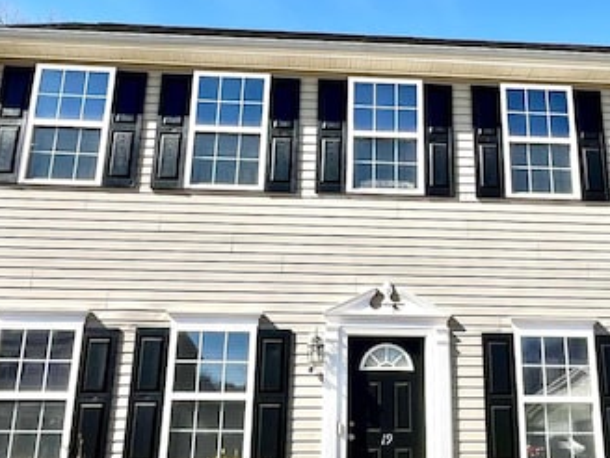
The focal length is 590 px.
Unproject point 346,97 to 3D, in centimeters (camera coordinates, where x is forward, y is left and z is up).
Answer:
(770, -57, 170)

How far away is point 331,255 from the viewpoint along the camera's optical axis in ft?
23.4

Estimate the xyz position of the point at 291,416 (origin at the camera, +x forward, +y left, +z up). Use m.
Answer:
(6.61, 0.13, -2.06)

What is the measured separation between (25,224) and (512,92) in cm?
626

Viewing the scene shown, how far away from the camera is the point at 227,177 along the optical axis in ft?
24.7

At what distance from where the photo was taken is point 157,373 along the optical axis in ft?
22.3

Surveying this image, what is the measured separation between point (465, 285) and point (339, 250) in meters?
1.58

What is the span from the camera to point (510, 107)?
7.60 metres

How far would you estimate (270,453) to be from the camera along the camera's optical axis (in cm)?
645

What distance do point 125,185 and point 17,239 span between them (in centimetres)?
135

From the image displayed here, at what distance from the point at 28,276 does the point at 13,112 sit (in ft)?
6.89

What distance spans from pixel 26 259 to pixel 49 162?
4.01 ft

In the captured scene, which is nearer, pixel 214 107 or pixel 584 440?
pixel 584 440

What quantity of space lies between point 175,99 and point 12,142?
78.6 inches

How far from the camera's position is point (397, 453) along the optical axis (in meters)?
6.49

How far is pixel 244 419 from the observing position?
662 centimetres

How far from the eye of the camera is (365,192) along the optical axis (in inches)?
289

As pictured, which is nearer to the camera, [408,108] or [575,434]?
[575,434]

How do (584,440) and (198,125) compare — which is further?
(198,125)

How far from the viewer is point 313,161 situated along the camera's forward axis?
751 cm

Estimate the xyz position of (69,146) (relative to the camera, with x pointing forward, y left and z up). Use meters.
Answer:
(7.73, 2.85, 1.02)
